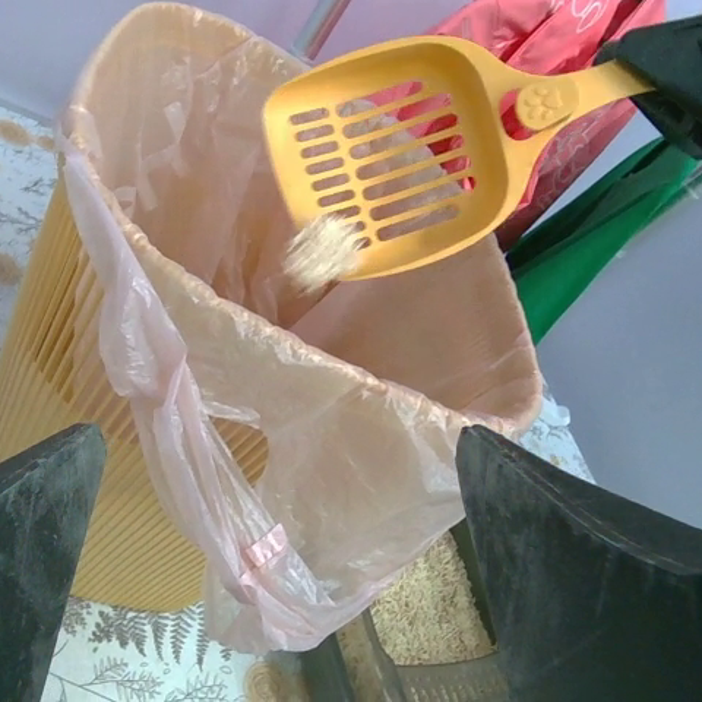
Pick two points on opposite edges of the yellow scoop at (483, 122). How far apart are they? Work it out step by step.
True size ≈ 17.0 cm
Edge pixels: (284, 197), (625, 69)
Size in pixels = √((625 − 284)² + (197 − 69)²) = 364 px
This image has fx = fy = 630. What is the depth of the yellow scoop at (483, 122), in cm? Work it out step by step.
Distance = focal length × true size ÷ size in pixels = 630 × 17.0 ÷ 364 = 29.4 cm
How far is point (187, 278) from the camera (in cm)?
20.4
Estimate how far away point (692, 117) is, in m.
0.30
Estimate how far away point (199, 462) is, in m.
0.20
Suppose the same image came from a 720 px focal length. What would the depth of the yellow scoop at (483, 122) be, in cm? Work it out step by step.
Distance = focal length × true size ÷ size in pixels = 720 × 17.0 ÷ 364 = 33.6 cm
